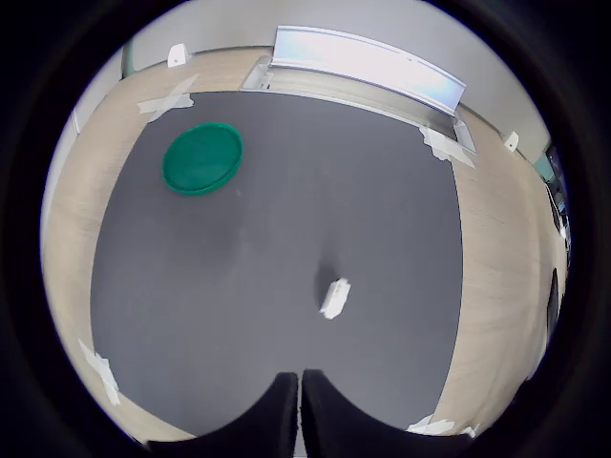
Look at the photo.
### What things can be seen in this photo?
Green round lid or dish, small white object, tape, metal strip

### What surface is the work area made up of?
A dark grey mat on a wooden surface

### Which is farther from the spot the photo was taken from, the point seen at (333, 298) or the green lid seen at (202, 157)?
That's the green lid.

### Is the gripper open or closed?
The gripper looks closed, or very nearly so.

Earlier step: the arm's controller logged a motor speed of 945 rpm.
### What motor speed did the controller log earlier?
The controller logged a motor speed of 945 rpm.

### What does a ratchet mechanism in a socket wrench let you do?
It lets you keep turning a fastener one way without taking the wrench off between strokes.

